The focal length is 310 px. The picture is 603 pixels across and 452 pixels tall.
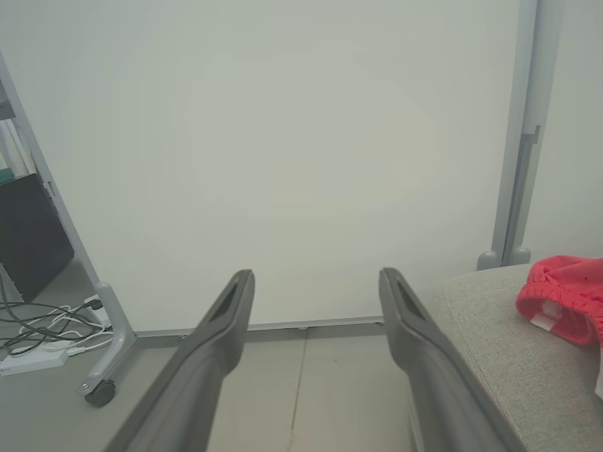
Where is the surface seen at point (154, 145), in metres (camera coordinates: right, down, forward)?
(-0.301, -0.164, 0.657)

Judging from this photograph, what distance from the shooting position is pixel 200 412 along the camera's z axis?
63mm

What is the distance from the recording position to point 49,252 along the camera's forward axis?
154.2 cm

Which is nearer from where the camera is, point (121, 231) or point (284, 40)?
point (284, 40)

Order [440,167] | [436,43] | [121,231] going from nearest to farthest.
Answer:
1. [436,43]
2. [440,167]
3. [121,231]

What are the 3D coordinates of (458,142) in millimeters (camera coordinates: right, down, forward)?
(312, -165, 613)

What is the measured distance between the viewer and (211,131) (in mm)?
638

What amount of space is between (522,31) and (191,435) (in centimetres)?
74.0

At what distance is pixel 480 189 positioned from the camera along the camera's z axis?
0.643m

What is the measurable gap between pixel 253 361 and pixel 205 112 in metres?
0.605

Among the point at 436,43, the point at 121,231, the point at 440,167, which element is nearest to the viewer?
the point at 436,43

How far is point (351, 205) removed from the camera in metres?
0.675

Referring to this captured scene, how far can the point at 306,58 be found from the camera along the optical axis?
580 millimetres

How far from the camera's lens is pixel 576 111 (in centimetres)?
57.3

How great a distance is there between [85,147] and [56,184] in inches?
4.76

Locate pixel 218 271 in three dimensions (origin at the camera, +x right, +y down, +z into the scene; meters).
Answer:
(-0.203, 0.113, 0.760)

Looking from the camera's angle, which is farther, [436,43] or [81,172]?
[81,172]

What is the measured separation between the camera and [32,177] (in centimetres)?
149.4

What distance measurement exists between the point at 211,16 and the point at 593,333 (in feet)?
2.269

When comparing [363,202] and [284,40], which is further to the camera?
[363,202]

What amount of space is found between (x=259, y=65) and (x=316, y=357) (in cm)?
67.2

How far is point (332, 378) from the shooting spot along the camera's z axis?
2.314 ft

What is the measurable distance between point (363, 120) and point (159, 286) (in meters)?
0.628
